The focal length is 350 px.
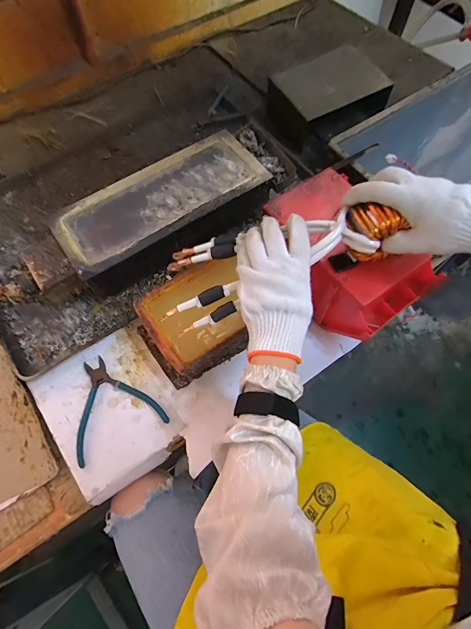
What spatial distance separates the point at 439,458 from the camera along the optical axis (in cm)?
123.1

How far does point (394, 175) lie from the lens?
0.381 metres

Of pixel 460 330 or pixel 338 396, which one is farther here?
pixel 460 330

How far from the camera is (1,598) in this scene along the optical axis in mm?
972

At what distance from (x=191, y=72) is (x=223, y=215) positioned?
0.526m

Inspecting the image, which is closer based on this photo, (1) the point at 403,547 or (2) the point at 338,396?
(1) the point at 403,547

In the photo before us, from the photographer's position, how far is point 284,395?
33.2 cm

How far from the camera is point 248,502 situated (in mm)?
271

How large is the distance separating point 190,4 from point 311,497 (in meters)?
1.100

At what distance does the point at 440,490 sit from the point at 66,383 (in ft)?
4.207

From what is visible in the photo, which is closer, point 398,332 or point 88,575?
point 88,575

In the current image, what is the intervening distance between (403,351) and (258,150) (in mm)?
1114

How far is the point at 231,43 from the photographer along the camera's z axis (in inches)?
35.05

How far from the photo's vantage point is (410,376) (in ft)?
4.509

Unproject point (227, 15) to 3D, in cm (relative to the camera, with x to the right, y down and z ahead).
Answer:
(-2.1, -77.2, 89.4)

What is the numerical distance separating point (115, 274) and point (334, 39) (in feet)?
2.975

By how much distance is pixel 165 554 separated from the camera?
1.408 feet

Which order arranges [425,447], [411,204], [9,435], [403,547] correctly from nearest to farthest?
[411,204]
[403,547]
[9,435]
[425,447]

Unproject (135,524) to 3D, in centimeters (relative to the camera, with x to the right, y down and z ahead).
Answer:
(-13.1, 27.4, 45.3)

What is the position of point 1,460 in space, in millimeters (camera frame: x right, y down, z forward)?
(-331, 207, 490)

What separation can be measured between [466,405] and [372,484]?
3.879ft

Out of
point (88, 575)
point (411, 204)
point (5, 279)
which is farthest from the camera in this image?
point (88, 575)

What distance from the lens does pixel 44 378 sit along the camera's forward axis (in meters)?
0.514
